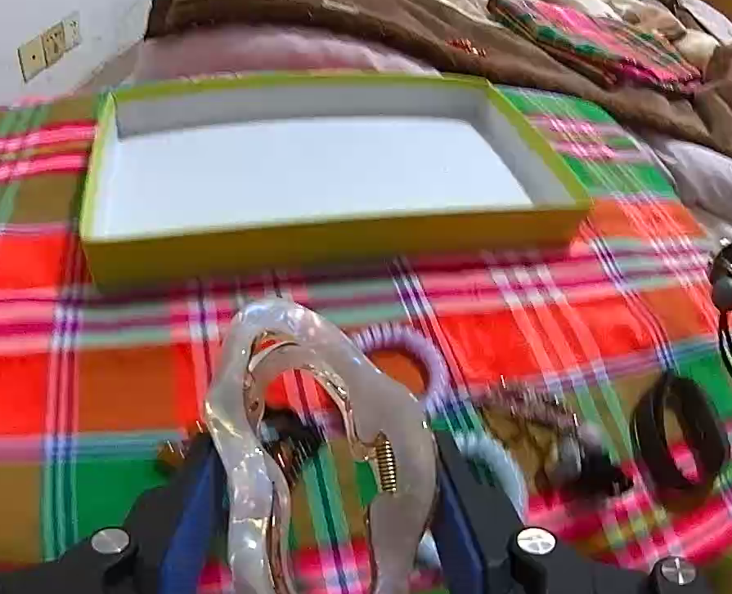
Input: How far into the scene is the spot at (x=54, y=292), counting from the camera?
Output: 0.210 m
Input: Give the 3D distance separating the spot at (x=522, y=579) and the spot at (x=54, y=292).
Output: 0.230 m
Input: In three-dimensional space, how far apart are the spot at (x=577, y=501) and the spot at (x=202, y=60)?
Output: 0.530 m
Input: Please tell me the depth of the spot at (x=360, y=12) as seen from the camera.
Output: 0.496 m
Input: does the spot at (x=418, y=236) sit further than 0.3 m away from the lens
Return a boolean.
Output: False
Input: From where this photo was taken, how far away is the spot at (x=202, y=60)?
Output: 0.488 m
Input: Estimate depth: the spot at (x=522, y=579).
Output: 0.072 m
Input: what depth is the spot at (x=702, y=394) at
Output: 0.222 m
